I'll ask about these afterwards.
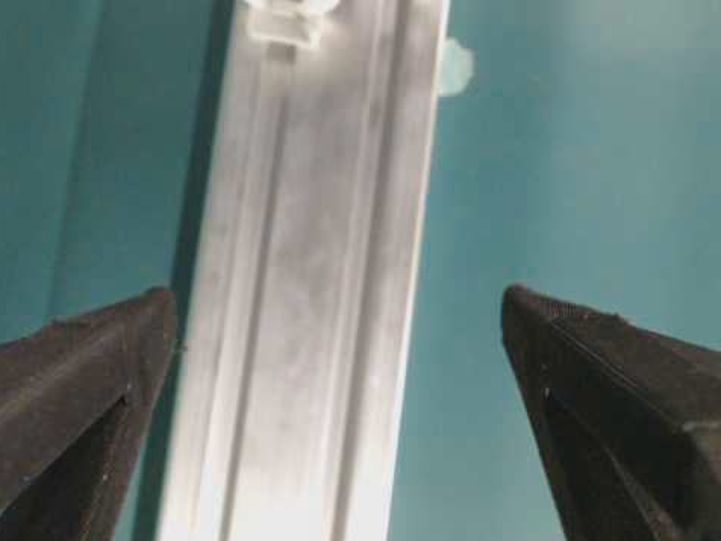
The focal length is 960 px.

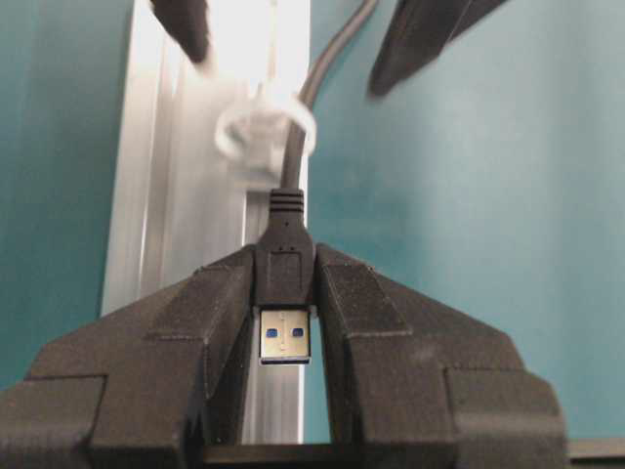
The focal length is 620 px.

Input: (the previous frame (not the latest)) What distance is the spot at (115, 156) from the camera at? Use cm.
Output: Maybe 29 cm.
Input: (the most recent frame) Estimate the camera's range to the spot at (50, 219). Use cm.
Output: Roughly 22 cm from the viewpoint.
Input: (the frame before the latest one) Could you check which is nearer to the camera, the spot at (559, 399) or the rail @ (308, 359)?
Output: That's the spot at (559, 399).
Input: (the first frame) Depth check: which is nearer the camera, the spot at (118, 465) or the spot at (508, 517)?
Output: The spot at (118, 465) is nearer.
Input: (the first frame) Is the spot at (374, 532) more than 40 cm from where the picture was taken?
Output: no
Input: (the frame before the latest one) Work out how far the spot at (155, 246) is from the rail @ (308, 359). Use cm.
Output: About 6 cm.
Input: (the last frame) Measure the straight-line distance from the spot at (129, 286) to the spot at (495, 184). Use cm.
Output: ~13 cm
